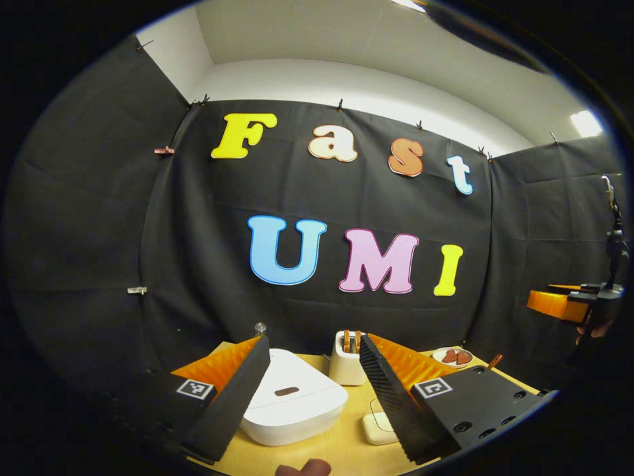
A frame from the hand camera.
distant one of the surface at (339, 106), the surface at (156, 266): surface at (339, 106)
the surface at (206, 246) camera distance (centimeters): 81.0
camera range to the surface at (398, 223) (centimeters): 90.0
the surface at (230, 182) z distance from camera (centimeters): 86.4
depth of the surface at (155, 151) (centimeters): 70.7
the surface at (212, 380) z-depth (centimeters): 7.2
